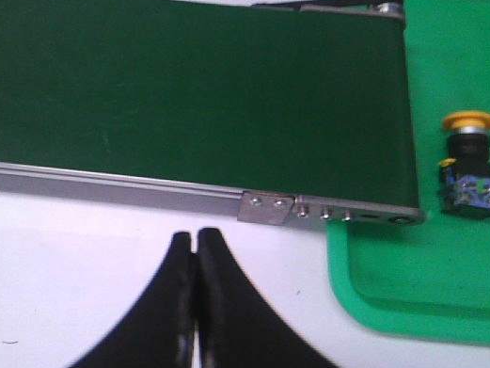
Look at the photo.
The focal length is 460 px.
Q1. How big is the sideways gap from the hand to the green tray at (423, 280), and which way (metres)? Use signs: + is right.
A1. 0.158

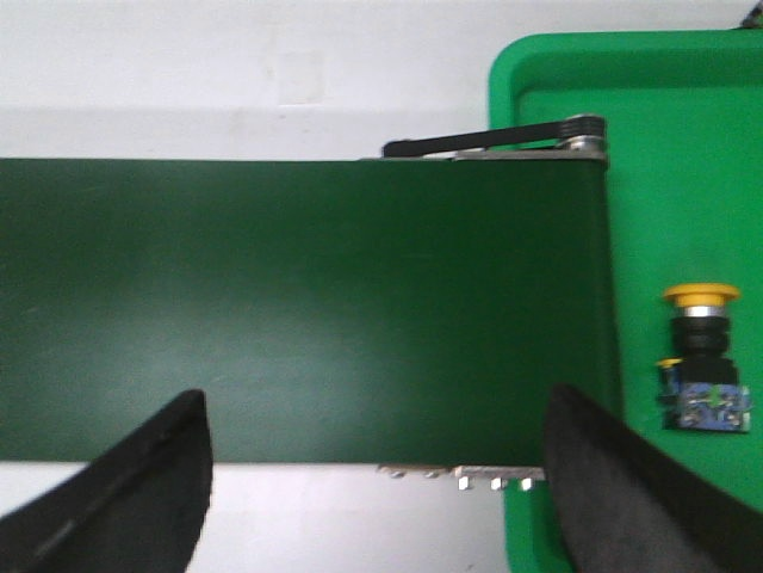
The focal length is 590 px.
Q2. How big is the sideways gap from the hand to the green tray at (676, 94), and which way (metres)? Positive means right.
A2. 0.192

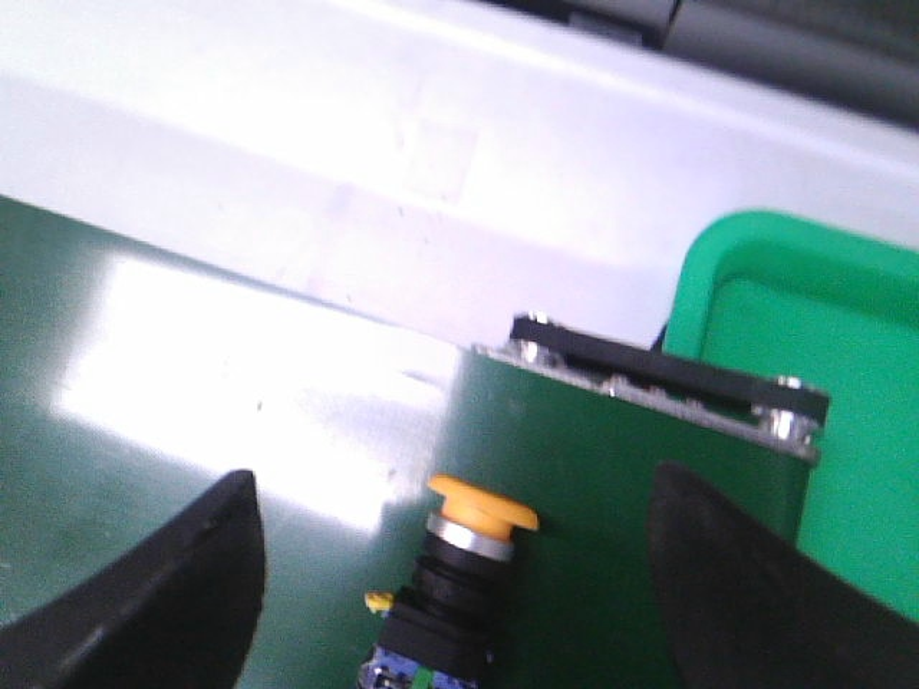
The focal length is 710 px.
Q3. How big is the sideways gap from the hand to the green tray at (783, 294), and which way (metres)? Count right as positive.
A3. 0.151

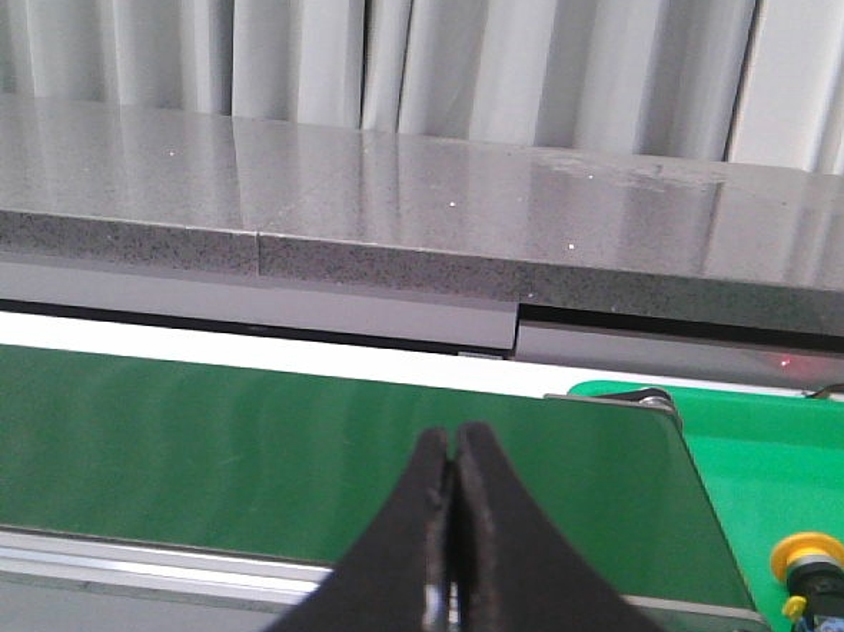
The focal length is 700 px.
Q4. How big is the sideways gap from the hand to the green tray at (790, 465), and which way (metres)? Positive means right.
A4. 0.227

